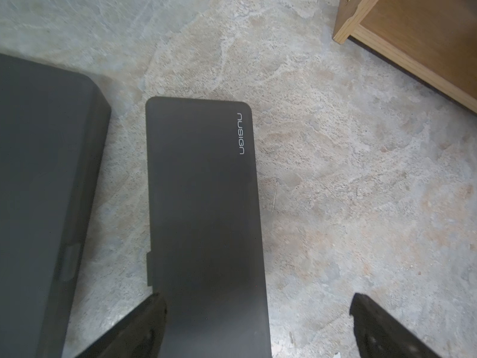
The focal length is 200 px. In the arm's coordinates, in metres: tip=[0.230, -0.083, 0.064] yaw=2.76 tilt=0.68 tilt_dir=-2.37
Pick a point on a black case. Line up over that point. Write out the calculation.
Black case: pixel (205, 257)
Spot straight below the gripper: (244, 278)
Offset right in the picture ≈ -0.025 m
Offset up in the picture ≈ 0.013 m
Picture right, in the arm's axes = (cos(yaw), sin(yaw)) = (cos(2.76), sin(2.76)) = (-0.928, 0.372)
Picture up, in the arm's axes = (-sin(yaw), cos(yaw)) = (-0.372, -0.928)
Move = offset right * picture right + offset up * picture up = -0.025 * (-0.928, 0.372) + 0.013 * (-0.372, -0.928) = (0.018, -0.021) m
New position = tip + move = (0.230, -0.083) + (0.018, -0.021) = (0.248, -0.104) m
Length of the move = sqrt(0.018^2 + (-0.021)^2) = 0.028 m
Lined up to begin with (within 0.02 m)? 0.028 >= 0.02, so no
